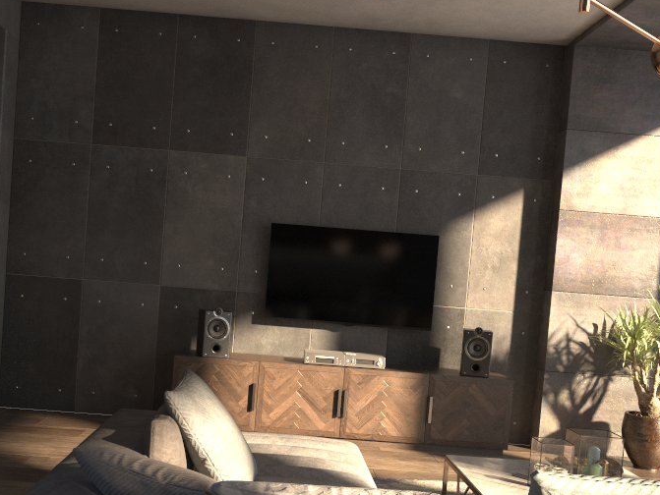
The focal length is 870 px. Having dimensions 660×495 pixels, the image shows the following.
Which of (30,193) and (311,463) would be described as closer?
(311,463)

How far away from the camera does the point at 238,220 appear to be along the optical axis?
259 inches

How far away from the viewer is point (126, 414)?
11.2 feet

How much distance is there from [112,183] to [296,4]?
6.16 feet

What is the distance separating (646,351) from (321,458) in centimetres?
323

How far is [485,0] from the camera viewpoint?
5.85 metres

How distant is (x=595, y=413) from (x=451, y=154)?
2230 mm

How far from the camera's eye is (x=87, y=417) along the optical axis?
6.30 metres

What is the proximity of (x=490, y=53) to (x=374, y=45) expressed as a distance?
0.88 meters

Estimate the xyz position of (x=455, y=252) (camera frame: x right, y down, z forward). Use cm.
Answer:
(96, 5, 669)

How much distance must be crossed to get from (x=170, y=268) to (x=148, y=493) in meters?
4.57

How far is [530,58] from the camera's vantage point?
6.76 m

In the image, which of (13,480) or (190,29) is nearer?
(13,480)

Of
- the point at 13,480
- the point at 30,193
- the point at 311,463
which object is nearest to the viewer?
the point at 311,463

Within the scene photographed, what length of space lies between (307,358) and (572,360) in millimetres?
2013

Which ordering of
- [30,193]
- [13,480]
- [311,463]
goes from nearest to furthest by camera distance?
[311,463]
[13,480]
[30,193]

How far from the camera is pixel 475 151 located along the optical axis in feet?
22.0

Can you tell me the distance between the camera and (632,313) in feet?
19.9

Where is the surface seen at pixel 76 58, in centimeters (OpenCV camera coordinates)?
(-190, -141, 655)

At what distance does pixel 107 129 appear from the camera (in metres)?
6.55

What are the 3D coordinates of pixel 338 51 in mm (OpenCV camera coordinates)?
(62, -1465, 6669)

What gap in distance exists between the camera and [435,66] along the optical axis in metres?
6.71
